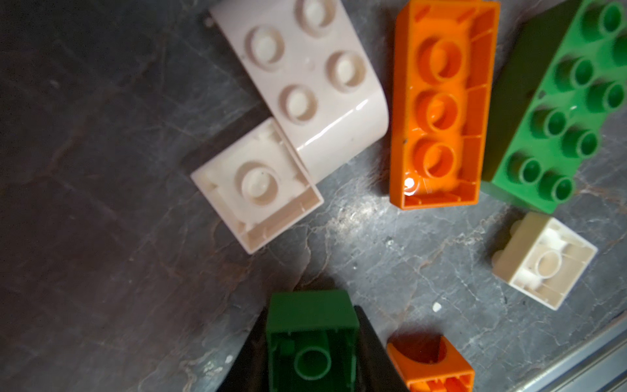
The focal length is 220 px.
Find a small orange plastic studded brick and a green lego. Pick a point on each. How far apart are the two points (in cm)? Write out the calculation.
Small orange plastic studded brick: at (445, 46), depth ~ 7.5 cm
Green lego: at (312, 325), depth ~ 7.7 cm
Offset across the image ~ 10.1 cm
Depth offset = 7.7 - 7.5 = 0.2 cm
Distance = sqrt(offset across the image**2 + depth offset**2) = sqrt(10.1**2 + 0.2**2) = 10.1 cm
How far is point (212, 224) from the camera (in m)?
0.087
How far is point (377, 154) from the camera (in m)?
0.090
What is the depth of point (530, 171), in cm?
7.9
